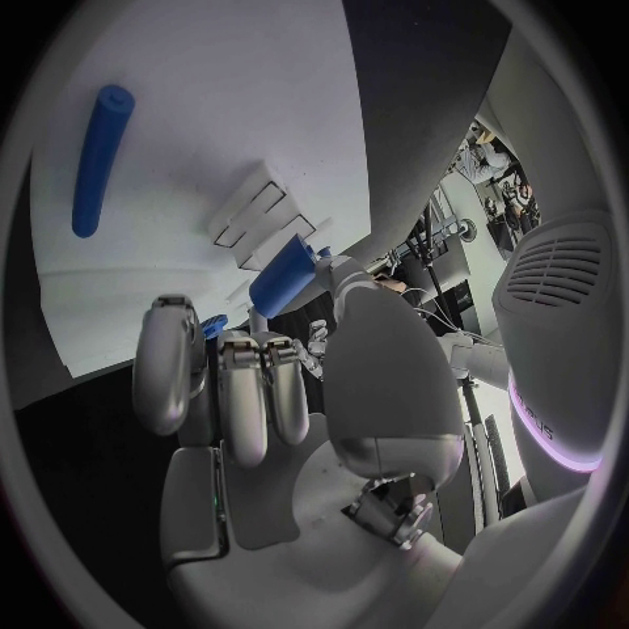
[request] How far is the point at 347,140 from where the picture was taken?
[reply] 9.9 centimeters
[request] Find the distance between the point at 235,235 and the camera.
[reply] 11.3 centimeters
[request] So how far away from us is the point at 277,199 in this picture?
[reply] 10.4 centimeters
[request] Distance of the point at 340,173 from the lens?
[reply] 12.8 centimeters
